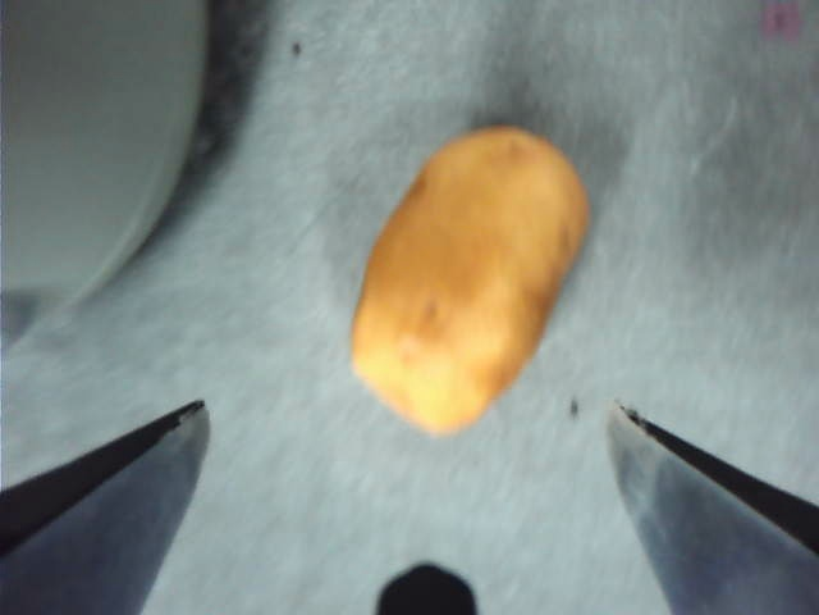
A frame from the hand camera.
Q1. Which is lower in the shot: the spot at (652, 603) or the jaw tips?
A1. the spot at (652, 603)

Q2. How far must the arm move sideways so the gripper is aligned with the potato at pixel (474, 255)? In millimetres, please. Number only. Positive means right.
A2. 15

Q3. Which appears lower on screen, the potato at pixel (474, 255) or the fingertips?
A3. the fingertips

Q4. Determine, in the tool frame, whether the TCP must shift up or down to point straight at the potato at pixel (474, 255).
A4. up

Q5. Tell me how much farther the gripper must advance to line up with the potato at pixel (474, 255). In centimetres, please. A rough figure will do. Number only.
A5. 4

